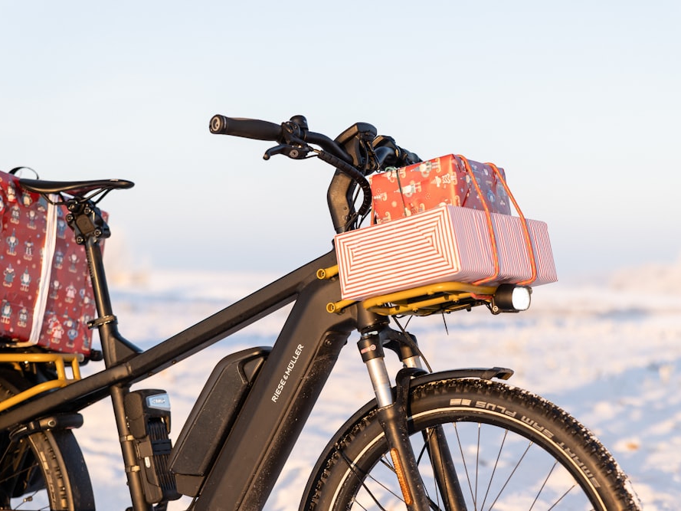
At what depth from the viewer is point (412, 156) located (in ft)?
8.42

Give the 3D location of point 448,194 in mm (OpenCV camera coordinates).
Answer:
(273, -155, 2187)

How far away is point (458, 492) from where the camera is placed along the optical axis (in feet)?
8.08

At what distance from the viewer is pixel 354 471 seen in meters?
2.43

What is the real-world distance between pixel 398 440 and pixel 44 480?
1.71m

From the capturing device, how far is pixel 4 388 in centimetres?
332

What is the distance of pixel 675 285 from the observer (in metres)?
28.7

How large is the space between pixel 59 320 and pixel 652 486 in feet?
10.0

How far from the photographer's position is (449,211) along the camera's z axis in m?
2.07

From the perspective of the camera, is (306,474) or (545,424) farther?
(306,474)

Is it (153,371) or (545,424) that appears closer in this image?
(545,424)

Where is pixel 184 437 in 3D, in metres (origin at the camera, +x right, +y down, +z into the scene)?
(-0.49, 0.57, 2.74)

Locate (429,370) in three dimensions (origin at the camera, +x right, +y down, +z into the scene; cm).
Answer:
(25, 32, 239)

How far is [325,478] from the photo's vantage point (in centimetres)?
247

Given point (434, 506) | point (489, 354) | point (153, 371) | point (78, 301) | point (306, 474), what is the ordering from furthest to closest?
point (489, 354), point (306, 474), point (78, 301), point (153, 371), point (434, 506)

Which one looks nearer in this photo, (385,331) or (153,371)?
(385,331)

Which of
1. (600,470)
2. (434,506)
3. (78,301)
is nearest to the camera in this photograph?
(600,470)

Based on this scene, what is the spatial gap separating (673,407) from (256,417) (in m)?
5.06

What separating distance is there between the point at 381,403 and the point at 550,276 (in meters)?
0.57

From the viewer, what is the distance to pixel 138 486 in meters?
2.92

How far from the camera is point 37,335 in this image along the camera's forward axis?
3321 mm

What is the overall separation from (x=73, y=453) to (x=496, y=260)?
1.95 meters

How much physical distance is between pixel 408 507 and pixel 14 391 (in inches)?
68.2
